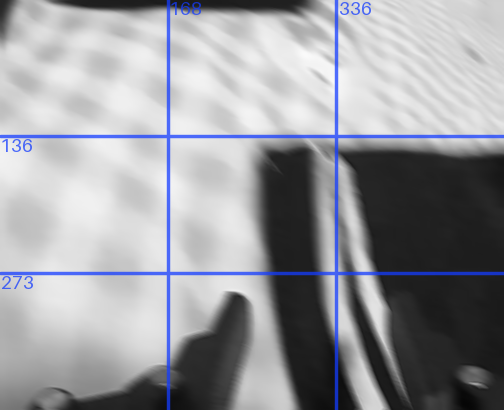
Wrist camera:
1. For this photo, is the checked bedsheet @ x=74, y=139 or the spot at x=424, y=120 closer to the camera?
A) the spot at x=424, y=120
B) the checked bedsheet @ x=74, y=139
B
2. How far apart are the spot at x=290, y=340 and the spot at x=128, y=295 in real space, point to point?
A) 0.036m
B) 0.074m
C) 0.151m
B
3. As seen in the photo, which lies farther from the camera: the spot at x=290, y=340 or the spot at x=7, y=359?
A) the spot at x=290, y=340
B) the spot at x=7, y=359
A
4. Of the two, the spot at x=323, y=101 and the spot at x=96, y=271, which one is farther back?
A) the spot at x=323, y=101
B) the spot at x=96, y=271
A
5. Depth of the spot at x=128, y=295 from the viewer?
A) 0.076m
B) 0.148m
B
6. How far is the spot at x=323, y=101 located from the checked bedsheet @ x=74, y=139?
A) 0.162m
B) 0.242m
A
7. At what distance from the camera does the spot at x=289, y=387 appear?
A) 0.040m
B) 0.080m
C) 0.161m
C
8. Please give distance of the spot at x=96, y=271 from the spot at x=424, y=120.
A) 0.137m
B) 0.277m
B
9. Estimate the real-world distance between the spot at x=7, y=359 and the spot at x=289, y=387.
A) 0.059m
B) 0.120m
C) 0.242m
B
